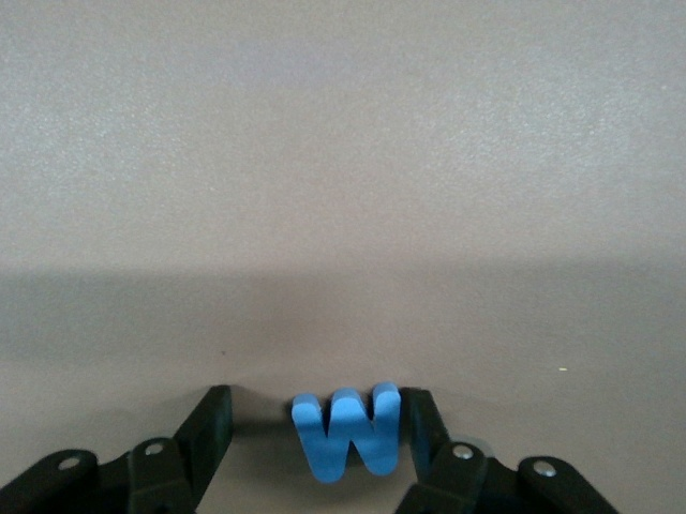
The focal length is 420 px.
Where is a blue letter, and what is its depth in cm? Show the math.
Location: (375, 438)
Edges: (301, 440), (398, 426)
Size in the image = √((398 - 301)² + (440 - 426)²) = 98 px
Physical size ≈ 3.4 cm
Distance from the camera = focal length · physical size / size in the image = 420 · 3.4 / 98 = 14.6 cm
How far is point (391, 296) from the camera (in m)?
0.146
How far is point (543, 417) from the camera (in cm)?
15.3
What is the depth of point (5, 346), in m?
0.145
